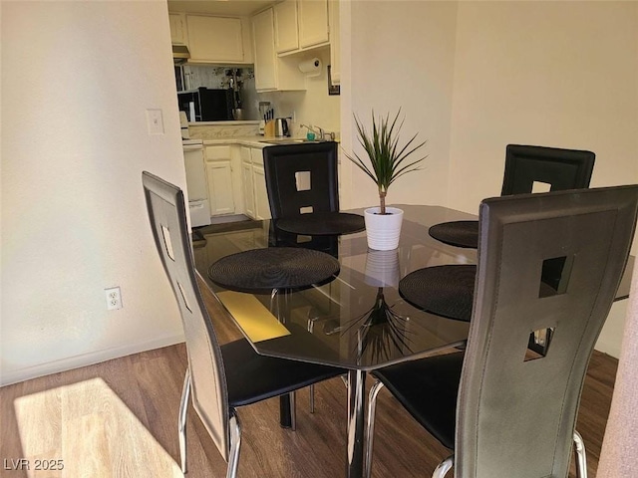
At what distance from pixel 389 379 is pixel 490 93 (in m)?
2.10

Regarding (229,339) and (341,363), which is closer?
(341,363)

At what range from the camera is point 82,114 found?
2070 millimetres

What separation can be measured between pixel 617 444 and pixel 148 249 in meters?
2.17

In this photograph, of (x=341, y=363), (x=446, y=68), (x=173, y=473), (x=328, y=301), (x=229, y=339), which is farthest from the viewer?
(x=446, y=68)

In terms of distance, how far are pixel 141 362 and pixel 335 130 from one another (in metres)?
2.75

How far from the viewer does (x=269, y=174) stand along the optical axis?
2109mm

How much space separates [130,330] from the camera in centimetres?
240

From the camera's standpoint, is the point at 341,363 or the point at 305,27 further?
the point at 305,27

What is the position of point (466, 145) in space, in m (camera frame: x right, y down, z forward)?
(0.95, -0.60, 3.02)

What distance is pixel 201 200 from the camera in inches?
175

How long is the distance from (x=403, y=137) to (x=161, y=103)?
4.93ft

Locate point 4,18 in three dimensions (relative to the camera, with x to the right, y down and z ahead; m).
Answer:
(-1.25, -0.88, 1.85)

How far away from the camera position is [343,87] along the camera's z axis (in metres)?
2.79

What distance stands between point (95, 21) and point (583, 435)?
259 cm

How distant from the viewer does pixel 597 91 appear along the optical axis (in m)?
2.18

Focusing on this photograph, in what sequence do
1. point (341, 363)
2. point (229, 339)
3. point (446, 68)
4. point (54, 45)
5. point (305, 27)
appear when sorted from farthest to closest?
point (305, 27) → point (446, 68) → point (229, 339) → point (54, 45) → point (341, 363)

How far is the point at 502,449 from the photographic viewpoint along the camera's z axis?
100 cm

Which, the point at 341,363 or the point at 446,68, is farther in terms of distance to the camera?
the point at 446,68

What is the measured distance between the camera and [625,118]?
2.08 metres

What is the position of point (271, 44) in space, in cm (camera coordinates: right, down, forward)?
(-46, -191, 456)

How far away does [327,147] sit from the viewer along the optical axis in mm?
2215

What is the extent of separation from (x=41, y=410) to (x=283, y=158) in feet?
4.94
